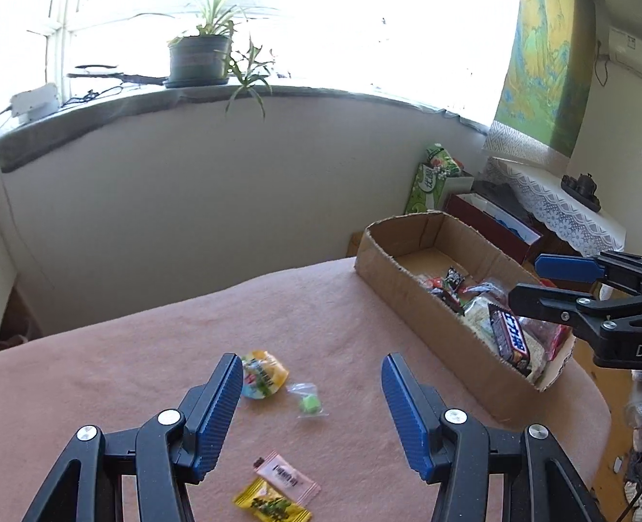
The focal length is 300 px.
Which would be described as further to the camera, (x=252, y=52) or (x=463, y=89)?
(x=463, y=89)

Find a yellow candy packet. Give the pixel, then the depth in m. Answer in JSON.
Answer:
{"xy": [272, 506], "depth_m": 0.144}

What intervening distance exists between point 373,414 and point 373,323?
4.06 inches

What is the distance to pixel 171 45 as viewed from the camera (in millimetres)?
432

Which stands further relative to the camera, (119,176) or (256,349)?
(119,176)

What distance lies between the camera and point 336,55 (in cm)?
127.1

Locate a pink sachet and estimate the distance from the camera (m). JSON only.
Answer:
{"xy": [288, 477], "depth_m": 0.166}

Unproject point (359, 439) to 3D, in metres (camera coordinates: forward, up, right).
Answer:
(0.201, -0.138, 0.031)

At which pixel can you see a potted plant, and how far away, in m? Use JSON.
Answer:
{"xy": [202, 58], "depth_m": 0.456}

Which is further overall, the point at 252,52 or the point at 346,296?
the point at 252,52

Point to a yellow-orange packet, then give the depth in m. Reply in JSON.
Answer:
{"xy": [265, 375], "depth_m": 0.222}

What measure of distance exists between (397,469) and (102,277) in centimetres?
70.4

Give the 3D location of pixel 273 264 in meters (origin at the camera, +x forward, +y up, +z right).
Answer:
(0.843, -0.010, -0.134)

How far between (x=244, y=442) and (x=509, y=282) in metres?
0.361

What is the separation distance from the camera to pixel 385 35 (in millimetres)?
1295

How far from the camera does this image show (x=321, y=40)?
46.58 inches

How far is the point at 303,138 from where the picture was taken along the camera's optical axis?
662 millimetres

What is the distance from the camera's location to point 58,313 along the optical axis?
52.8 cm

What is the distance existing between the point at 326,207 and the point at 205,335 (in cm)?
61.4

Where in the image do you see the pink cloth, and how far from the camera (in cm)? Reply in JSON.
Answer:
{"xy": [125, 358], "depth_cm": 22.0}

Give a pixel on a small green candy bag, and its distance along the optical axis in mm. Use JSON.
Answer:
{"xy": [310, 401], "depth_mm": 212}

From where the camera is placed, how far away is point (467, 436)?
2.32 inches

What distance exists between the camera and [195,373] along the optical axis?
22.6cm
